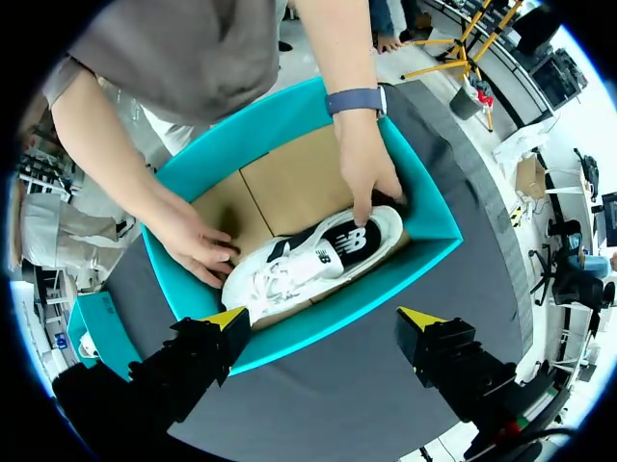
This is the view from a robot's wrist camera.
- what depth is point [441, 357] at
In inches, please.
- approx. 2.3 inches
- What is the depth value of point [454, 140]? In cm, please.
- approx. 37.8 centimeters
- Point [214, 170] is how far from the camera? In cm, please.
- approx. 30.1 centimeters
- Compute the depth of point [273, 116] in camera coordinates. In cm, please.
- approx. 26.1 centimeters
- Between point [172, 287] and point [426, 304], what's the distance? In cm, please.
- approx. 43.6 centimeters
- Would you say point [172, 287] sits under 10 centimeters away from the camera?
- no
